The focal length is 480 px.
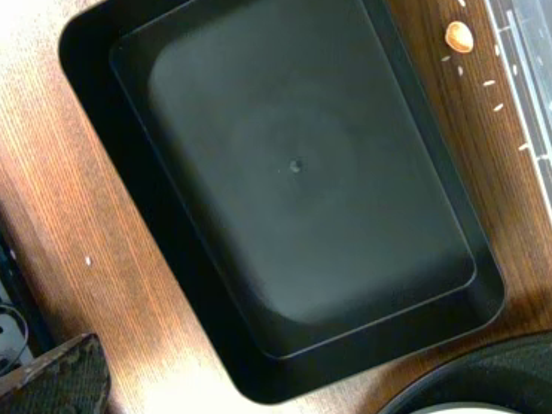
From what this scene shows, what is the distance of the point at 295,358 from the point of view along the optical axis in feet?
1.17

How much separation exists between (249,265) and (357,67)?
15.5 centimetres

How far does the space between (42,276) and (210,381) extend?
147mm

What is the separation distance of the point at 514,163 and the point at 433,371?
0.15m

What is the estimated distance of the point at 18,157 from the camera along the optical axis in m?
0.36

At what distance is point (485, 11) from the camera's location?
279 millimetres

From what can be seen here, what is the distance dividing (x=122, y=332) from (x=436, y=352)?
232 millimetres

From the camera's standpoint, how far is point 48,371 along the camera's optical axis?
84mm

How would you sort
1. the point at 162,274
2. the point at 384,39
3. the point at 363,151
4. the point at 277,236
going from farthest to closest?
the point at 162,274 → the point at 277,236 → the point at 363,151 → the point at 384,39

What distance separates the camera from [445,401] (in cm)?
33.7

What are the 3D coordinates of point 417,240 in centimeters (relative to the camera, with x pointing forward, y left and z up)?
(32.1, -9.7, -2.3)

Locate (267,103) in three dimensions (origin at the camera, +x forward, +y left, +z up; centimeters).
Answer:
(31.9, 0.5, 6.8)

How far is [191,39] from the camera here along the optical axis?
1.046 ft

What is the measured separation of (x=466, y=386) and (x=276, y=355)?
5.47 inches

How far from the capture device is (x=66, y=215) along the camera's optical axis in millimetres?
369

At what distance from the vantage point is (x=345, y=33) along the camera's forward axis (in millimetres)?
298

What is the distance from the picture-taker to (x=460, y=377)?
331 millimetres

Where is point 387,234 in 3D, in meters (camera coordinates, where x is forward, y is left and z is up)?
(0.324, -0.077, -0.019)

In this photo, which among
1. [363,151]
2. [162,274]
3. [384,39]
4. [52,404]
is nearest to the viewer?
[52,404]

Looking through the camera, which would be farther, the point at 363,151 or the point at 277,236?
the point at 277,236

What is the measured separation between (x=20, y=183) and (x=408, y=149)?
274 millimetres

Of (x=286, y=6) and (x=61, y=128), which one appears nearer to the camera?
(x=286, y=6)

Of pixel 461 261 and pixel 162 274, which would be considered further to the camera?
pixel 162 274
